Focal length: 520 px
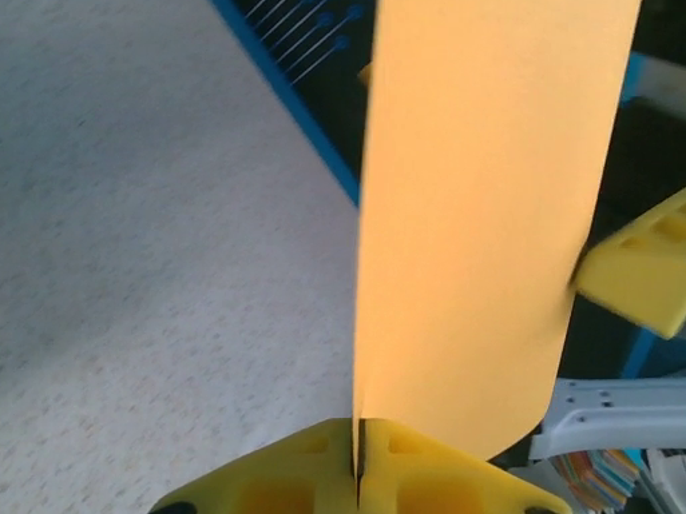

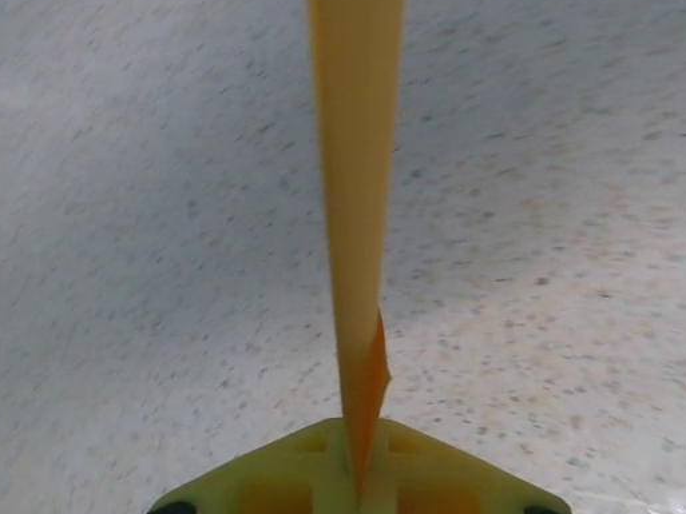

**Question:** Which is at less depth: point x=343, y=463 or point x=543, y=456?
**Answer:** Point x=343, y=463.

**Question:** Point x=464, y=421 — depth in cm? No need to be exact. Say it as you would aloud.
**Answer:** Twenty-three centimetres.

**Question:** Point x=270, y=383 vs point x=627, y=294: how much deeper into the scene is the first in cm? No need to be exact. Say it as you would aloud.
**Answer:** Seven centimetres.

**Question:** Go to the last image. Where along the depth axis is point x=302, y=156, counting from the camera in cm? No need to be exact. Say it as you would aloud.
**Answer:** Twenty-seven centimetres.

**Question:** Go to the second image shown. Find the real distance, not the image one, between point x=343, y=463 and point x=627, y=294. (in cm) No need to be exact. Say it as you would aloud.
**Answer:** Seventeen centimetres.

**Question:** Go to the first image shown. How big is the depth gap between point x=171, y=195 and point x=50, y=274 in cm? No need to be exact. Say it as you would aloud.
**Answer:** Twelve centimetres.

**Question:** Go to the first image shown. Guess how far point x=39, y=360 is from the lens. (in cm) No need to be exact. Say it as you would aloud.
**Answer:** Thirty-two centimetres.

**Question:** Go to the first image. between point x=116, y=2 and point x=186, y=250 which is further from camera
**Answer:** Point x=116, y=2.

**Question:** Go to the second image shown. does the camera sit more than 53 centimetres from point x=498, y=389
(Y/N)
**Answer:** N.

